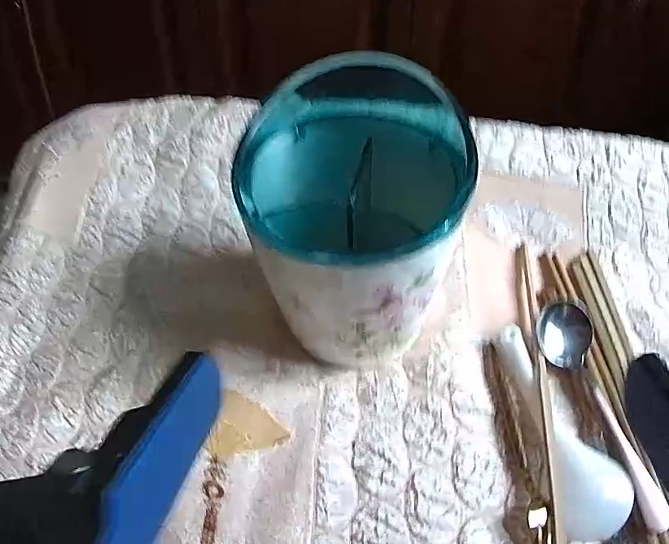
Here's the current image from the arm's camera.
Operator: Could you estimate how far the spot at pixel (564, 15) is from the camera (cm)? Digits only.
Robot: 76.2
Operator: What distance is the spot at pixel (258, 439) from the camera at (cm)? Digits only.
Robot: 26.9
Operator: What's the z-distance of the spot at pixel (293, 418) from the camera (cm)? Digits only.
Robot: 27.9
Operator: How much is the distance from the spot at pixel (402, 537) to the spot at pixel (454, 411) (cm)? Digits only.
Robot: 8.1
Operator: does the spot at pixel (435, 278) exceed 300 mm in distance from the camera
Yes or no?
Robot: No
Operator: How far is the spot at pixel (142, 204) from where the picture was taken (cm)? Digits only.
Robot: 36.1
